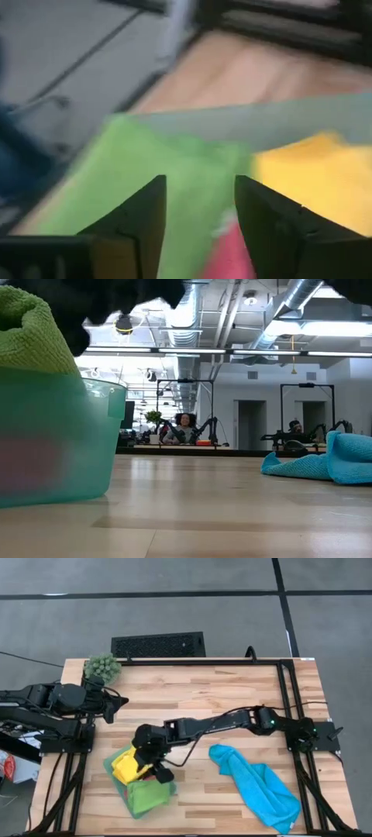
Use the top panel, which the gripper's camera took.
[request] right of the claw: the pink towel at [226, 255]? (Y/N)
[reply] Y
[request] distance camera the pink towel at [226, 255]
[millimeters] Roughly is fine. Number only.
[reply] 199
